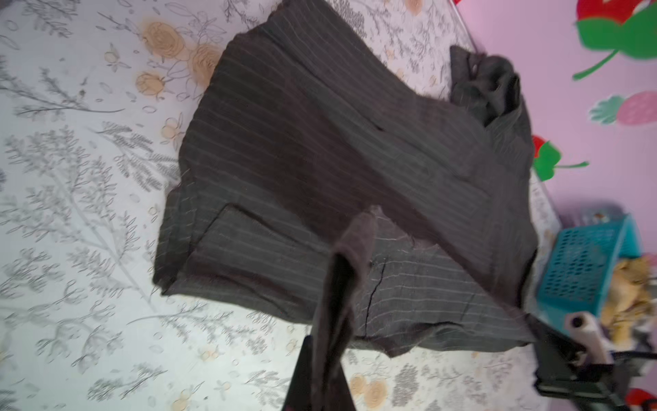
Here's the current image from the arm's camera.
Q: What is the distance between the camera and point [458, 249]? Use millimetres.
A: 383
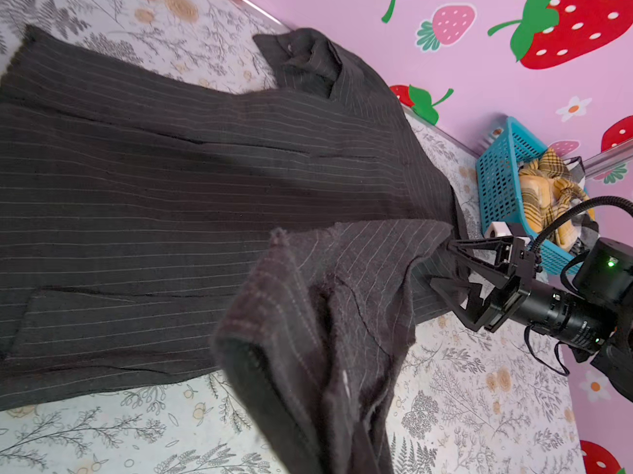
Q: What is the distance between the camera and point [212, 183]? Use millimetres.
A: 397
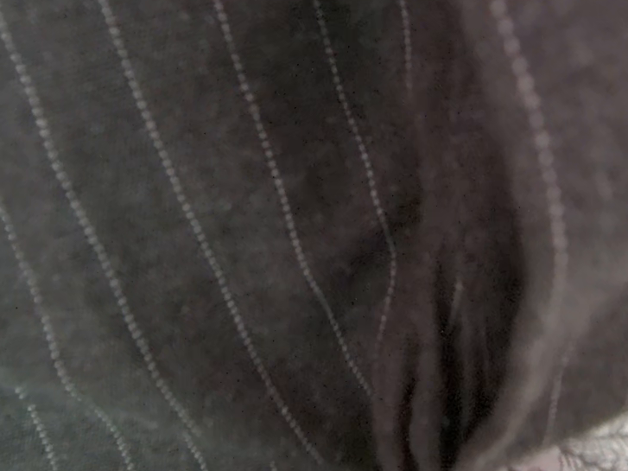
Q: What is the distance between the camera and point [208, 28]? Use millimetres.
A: 73
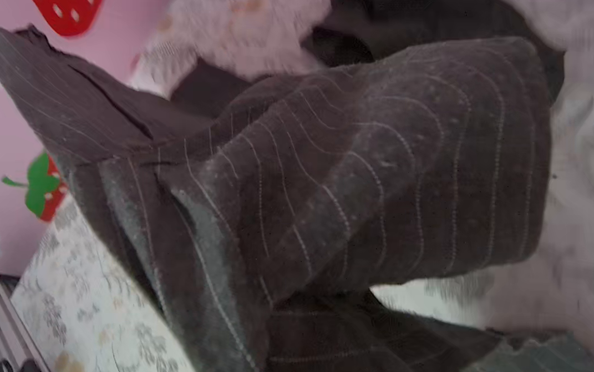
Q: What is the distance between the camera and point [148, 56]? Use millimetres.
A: 695
